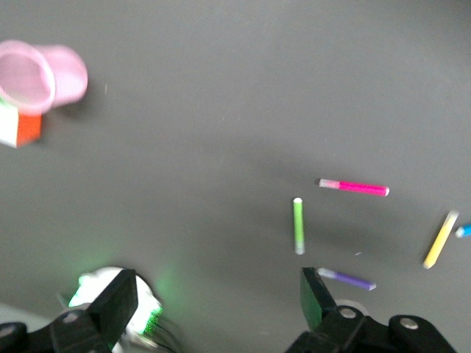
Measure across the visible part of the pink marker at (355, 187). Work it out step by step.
Real size ≈ 14.0 cm
Opposite edges: (316, 183), (389, 191)
Apparent size = sqrt((389 - 316)^2 + (191 - 183)^2) = 73 px
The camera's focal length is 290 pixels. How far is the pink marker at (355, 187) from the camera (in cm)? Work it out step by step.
Distance from the camera = focal length * real size / apparent size = 290 * 14.0 / 73 = 55.6 cm
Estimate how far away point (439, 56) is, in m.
0.45
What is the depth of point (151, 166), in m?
0.55
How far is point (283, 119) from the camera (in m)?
0.50
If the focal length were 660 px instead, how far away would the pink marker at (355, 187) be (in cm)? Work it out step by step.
Distance from the camera = focal length * real size / apparent size = 660 * 14.0 / 73 = 126.6 cm
